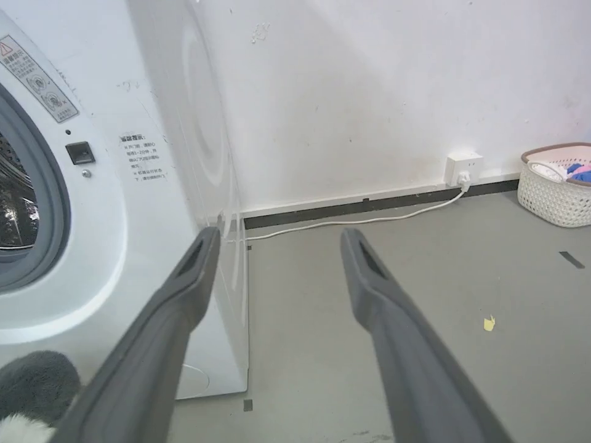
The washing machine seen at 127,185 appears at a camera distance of 28.9 centimetres.
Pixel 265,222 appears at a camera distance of 96.4 centimetres.
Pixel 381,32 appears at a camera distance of 73.3 centimetres.
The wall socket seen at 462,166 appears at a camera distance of 92.1 centimetres.
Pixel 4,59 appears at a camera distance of 23.2 centimetres.
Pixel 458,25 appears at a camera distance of 74.7 centimetres.
